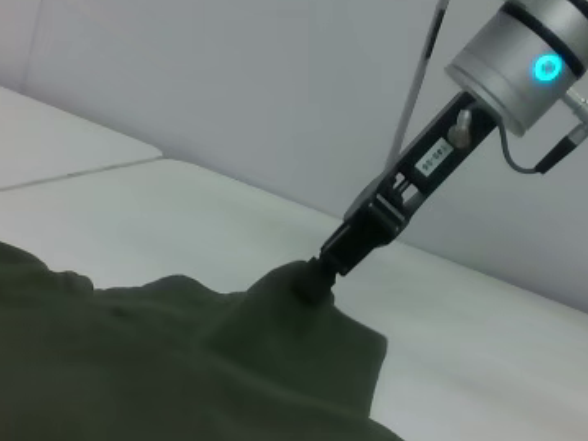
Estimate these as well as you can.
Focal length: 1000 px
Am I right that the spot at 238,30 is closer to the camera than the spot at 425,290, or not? No
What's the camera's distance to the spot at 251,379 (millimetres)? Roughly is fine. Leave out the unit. 463
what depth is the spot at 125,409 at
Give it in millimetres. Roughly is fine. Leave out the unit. 421
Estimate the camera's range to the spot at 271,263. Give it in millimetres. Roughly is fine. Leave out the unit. 679
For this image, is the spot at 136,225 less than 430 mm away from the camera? No
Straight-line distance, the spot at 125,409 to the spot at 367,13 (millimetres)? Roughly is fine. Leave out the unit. 471
